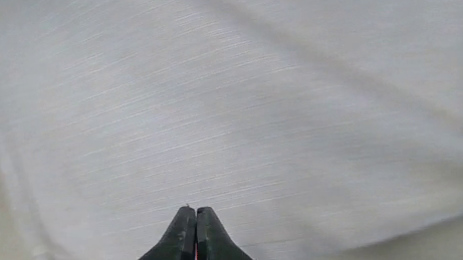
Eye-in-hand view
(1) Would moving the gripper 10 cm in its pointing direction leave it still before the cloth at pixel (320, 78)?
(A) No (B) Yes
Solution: A
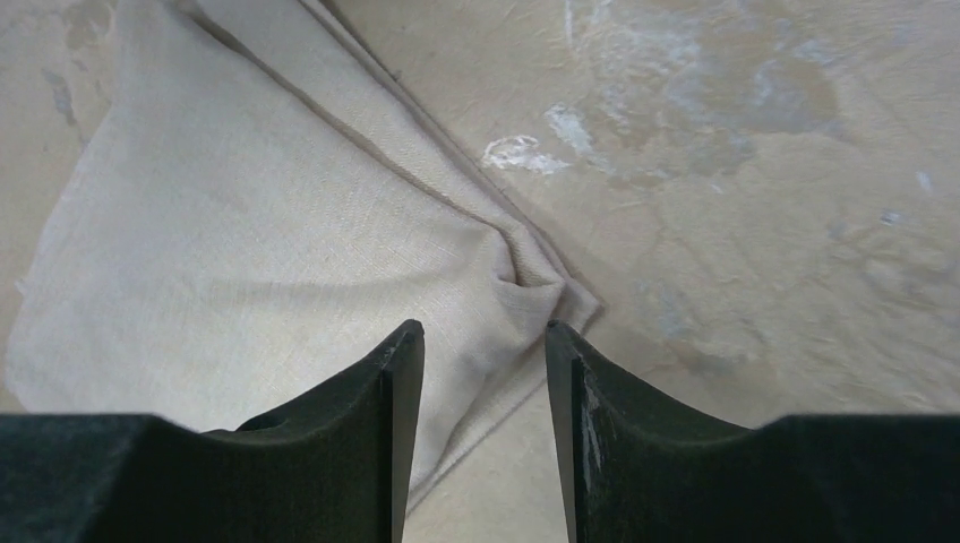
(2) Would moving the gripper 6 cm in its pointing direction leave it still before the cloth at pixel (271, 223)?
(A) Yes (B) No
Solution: A
